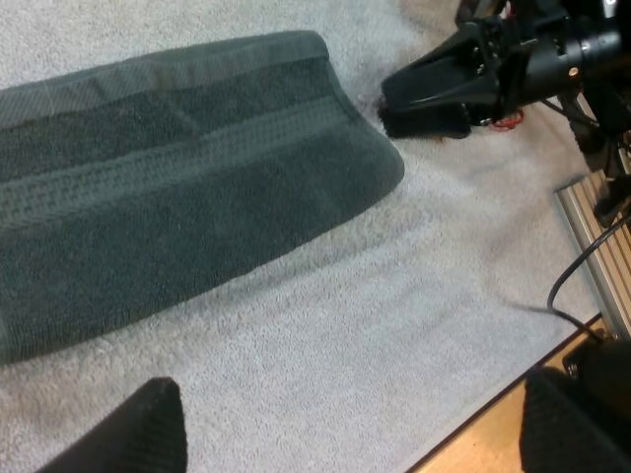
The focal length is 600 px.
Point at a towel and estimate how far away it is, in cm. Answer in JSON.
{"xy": [168, 188], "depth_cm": 35.4}
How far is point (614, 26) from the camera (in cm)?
37.3
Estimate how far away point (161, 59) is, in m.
0.374
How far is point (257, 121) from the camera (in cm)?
40.2
